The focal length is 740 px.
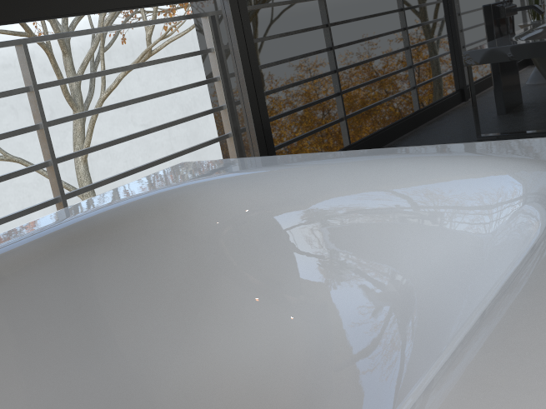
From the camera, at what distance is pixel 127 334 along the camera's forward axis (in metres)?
1.61

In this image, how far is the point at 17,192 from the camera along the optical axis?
3.89m

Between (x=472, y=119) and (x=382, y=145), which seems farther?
(x=382, y=145)

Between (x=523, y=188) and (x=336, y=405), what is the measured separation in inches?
23.5

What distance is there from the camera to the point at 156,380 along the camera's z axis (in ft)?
5.23

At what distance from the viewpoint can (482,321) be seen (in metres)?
0.77

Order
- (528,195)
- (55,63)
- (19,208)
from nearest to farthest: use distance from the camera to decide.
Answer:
1. (528,195)
2. (19,208)
3. (55,63)

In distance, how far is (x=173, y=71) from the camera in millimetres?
4814

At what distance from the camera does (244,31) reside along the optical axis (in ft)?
10.8

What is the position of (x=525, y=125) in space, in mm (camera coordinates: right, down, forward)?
(951, -297, 2721)

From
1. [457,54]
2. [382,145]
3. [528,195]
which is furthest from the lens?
[382,145]

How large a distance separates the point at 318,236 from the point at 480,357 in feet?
3.28

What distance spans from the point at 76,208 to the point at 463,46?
1.66m

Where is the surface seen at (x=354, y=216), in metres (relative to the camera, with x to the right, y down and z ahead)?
(0.18, 0.03, 1.63)

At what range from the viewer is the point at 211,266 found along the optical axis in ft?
5.69

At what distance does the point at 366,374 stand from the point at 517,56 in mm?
1591

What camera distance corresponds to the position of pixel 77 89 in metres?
17.5

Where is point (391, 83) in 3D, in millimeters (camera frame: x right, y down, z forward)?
(484, -494, 2980)

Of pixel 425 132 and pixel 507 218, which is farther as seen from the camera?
pixel 425 132

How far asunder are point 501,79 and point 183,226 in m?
1.54

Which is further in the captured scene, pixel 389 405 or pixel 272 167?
pixel 272 167

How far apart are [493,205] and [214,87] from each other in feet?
19.5

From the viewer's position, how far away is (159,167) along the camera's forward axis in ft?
15.4
